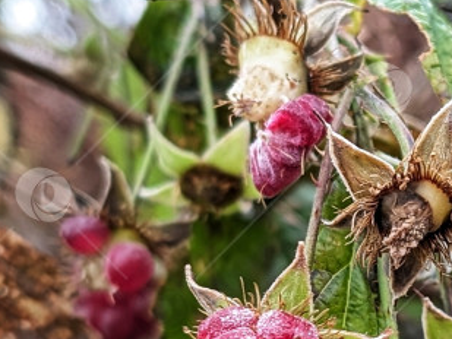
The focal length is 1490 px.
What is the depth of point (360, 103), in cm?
16.3
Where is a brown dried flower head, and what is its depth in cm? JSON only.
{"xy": [417, 203], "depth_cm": 14.8}
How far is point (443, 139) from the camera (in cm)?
14.8
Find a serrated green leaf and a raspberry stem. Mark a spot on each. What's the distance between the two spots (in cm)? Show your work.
Serrated green leaf: pixel (449, 40), depth ~ 17.0 cm
Raspberry stem: pixel (325, 180), depth ~ 15.1 cm
Gap in the image plane ~ 2.3 cm
Depth gap = 17.0 - 15.1 = 1.9 cm
Straight-line distance = sqrt(gap in the image plane**2 + depth gap**2) = sqrt(2.3**2 + 1.9**2) = 3.0 cm
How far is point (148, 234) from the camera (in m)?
0.21
